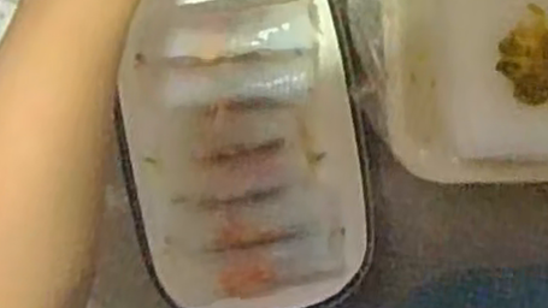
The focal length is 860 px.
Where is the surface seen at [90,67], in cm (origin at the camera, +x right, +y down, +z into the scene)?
(-7.2, -3.5, 35.6)

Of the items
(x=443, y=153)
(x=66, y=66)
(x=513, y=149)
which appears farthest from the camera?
(x=443, y=153)

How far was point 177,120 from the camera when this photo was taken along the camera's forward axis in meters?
0.467

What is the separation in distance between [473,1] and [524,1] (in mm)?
23

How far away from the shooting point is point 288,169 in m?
0.454

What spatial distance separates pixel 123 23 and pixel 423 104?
0.156m

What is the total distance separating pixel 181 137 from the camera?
46.7 cm

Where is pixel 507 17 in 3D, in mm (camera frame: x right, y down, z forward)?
(105, -62, 375)

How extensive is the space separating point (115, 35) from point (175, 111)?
11.2 centimetres

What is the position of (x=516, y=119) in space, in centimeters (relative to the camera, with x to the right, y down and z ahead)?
(11.0, -1.5, 38.0)

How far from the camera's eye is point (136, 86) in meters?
0.475

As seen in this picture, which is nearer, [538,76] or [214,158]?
[538,76]

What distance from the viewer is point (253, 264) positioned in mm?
463

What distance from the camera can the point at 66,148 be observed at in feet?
1.180

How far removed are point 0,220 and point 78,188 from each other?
3.1 cm

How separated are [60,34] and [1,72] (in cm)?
2.6

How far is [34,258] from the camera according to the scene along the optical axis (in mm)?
362

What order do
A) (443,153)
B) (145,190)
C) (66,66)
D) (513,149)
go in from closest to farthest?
(66,66) < (513,149) < (443,153) < (145,190)

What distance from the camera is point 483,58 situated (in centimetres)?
38.1

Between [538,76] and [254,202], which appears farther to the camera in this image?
[254,202]

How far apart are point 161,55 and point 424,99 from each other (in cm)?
14.3

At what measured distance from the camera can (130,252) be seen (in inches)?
19.34

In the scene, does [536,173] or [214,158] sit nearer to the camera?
[536,173]
